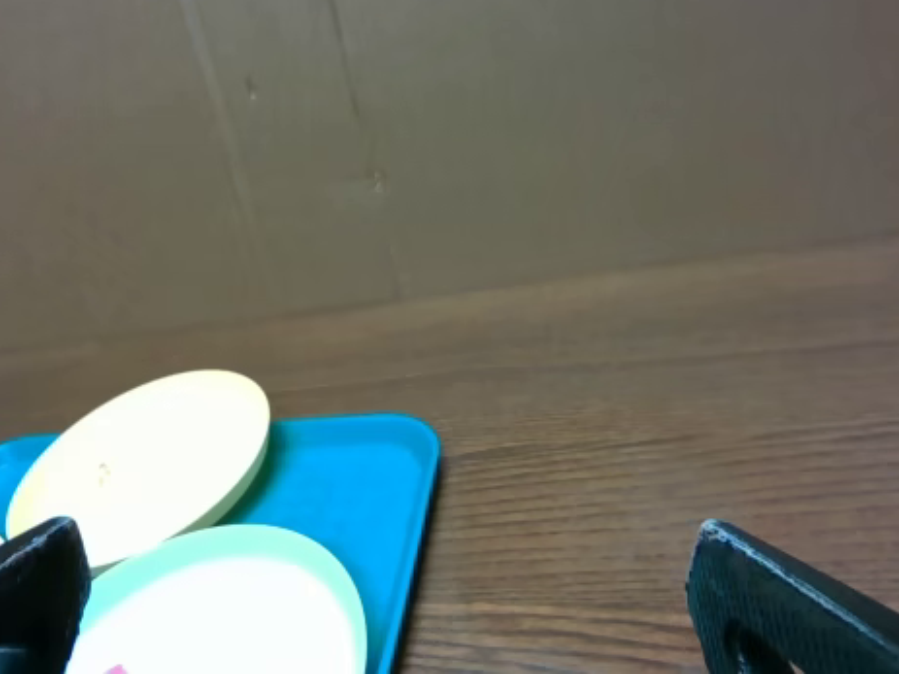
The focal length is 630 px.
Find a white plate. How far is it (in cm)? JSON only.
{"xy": [146, 471], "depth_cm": 46.0}
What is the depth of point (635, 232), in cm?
57.2
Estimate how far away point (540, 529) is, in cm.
33.3
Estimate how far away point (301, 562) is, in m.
0.33
